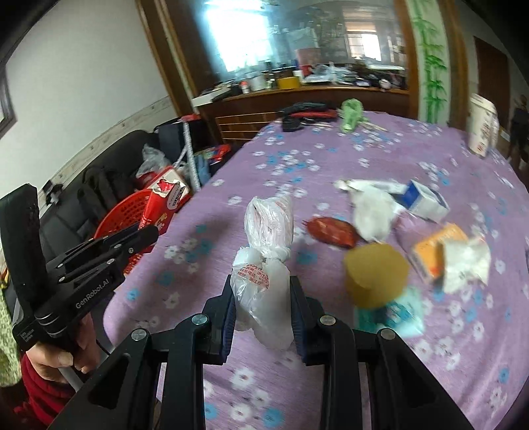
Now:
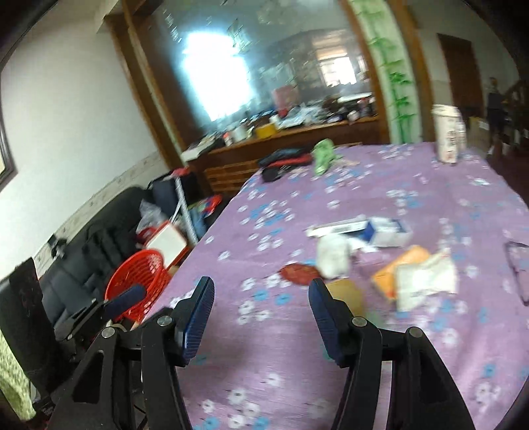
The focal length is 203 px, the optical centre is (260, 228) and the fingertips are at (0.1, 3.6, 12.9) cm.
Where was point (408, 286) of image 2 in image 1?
[457, 264]
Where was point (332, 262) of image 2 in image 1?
[373, 220]
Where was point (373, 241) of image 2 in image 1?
[414, 207]
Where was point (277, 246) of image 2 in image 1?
[299, 196]
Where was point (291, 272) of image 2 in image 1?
[319, 227]
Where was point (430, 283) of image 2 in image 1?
[475, 266]
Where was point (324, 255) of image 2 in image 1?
[364, 210]
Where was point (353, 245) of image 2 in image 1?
[395, 206]
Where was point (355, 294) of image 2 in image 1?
[397, 264]
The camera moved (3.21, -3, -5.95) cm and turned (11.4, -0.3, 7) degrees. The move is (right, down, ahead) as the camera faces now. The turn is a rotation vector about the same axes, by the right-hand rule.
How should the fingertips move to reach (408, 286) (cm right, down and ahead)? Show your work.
In image 1: (457, 264)
Lens distortion: too large to triangulate
Depth ≈ 17.7 cm
Right of the camera ≈ 16.7 cm
Down from the camera ≈ 6.6 cm
Offset = (right, down, depth) − fingertips = (16.7, 6.6, 17.7) − (0.1, 3.6, 12.9) = (16.6, 3.0, 4.8) cm
Between the fingers? no
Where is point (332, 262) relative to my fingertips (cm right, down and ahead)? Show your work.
In image 1: (373, 220)
Lens distortion: too large to triangulate
Depth ≈ 26.2 cm
Right of the camera ≈ 9.8 cm
Down from the camera ≈ 4.6 cm
Offset = (right, down, depth) − fingertips = (9.8, 4.6, 26.2) − (0.1, 3.6, 12.9) = (9.7, 1.0, 13.3) cm
Between the fingers? no
